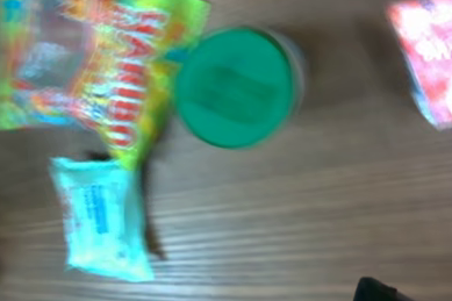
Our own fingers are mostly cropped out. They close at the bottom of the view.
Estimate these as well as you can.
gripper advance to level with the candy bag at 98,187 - 21 cm.
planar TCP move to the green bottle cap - 3 cm to the right, 3 cm up.
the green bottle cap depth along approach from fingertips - 13 cm.
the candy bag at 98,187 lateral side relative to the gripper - Left.
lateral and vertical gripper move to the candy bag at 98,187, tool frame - 6 cm to the left, 9 cm down.
